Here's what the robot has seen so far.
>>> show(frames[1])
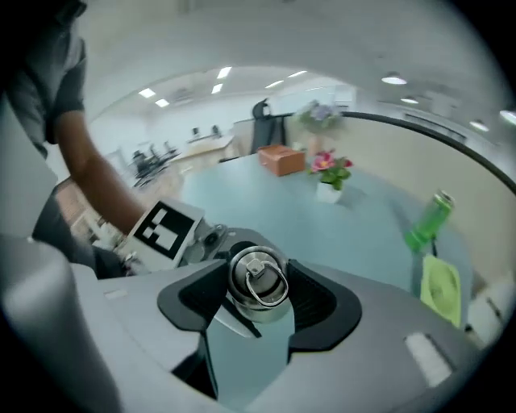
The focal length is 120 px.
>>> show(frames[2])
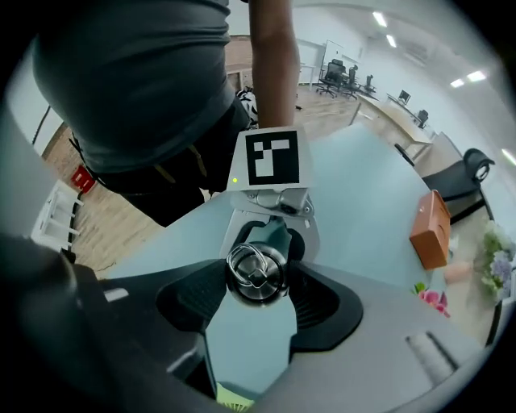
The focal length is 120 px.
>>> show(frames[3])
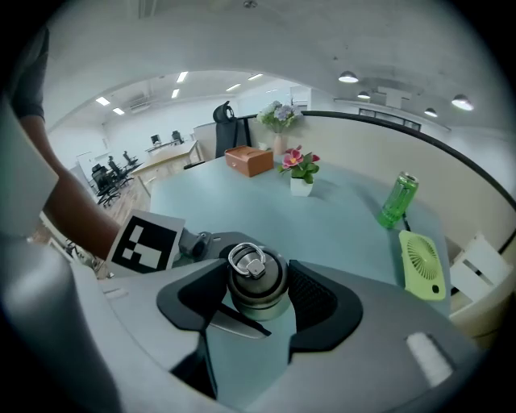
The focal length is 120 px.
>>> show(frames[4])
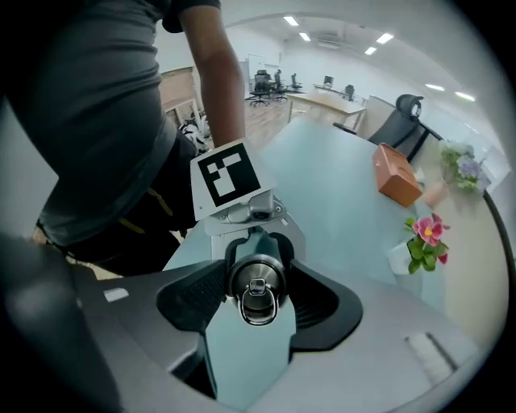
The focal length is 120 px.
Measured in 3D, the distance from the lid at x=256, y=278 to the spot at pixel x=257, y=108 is 4.030 m.
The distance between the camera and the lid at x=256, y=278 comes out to 0.080 m.
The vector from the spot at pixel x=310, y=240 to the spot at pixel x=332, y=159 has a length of 0.330 m.
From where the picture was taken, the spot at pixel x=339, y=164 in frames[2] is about 0.326 m away.
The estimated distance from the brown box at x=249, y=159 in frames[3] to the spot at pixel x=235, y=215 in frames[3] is 0.262 m.
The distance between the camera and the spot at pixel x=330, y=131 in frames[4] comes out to 0.547 m.
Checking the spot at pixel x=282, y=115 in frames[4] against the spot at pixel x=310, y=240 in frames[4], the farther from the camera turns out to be the spot at pixel x=282, y=115 in frames[4].
